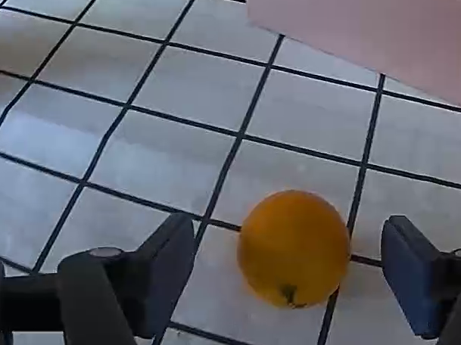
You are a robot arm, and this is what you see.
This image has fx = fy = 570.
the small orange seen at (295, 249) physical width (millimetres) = 32
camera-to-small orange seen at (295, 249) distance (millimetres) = 150
